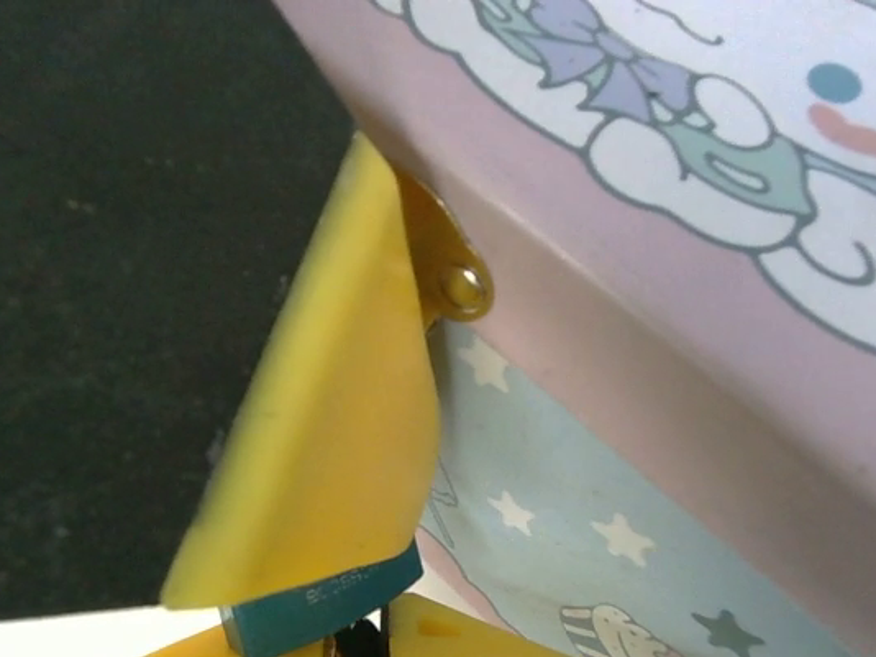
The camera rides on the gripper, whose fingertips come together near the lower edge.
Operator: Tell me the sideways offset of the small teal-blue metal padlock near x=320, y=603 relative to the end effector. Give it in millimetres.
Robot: 5 millimetres to the left
